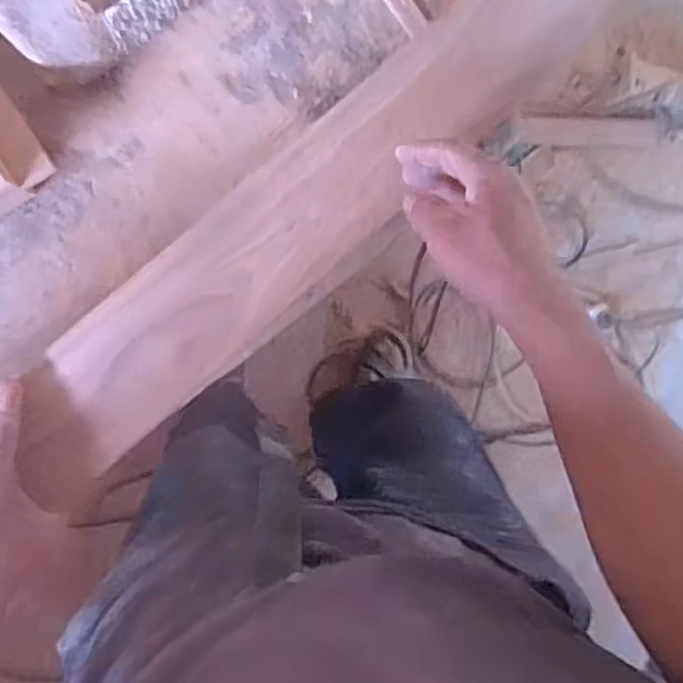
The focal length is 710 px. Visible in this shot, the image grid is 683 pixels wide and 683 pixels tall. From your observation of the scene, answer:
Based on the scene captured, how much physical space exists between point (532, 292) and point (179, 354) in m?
0.275

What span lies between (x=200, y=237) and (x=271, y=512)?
0.698ft

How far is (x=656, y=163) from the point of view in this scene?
5.005ft

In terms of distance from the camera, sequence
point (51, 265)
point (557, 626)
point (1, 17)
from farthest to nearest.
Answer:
1. point (51, 265)
2. point (1, 17)
3. point (557, 626)

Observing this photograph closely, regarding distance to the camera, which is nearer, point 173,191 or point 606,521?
point 606,521

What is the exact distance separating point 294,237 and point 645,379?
124.0 cm

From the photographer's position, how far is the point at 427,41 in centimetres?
55.5

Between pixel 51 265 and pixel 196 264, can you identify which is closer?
pixel 196 264

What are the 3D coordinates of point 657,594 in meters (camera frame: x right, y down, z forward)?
(0.162, 0.127, 0.396)

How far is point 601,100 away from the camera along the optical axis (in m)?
1.454

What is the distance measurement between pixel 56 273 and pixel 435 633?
452mm

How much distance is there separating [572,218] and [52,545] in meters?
1.227

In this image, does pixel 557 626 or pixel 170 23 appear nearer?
pixel 557 626

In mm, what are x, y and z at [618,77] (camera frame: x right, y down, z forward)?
(561, -537, 1413)

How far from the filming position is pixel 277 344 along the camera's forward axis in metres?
1.437

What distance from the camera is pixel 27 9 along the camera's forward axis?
1.611ft

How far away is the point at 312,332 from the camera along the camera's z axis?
144.0 cm

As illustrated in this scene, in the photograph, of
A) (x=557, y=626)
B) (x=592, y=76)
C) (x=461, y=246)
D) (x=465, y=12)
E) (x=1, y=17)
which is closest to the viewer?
(x=557, y=626)

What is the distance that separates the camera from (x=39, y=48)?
0.527m

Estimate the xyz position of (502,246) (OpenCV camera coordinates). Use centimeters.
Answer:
(9.5, -5.8, 42.5)

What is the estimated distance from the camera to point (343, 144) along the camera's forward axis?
547mm

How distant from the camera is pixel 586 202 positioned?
149.0 centimetres

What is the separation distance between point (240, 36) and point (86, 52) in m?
0.145
